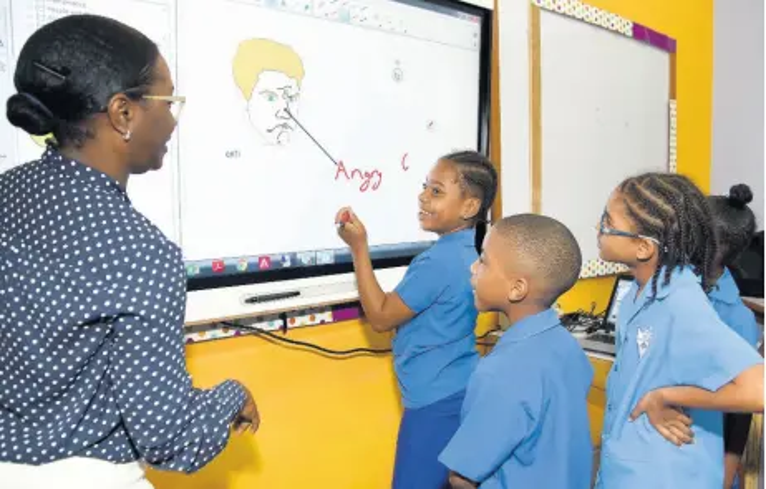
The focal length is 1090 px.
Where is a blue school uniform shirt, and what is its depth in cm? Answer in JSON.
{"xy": [438, 322], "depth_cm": 274.4}
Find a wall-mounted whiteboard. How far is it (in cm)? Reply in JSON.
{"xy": [597, 120], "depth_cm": 384.6}
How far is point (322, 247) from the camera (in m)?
2.83
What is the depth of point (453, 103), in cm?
316.2
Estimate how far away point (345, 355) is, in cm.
303.7
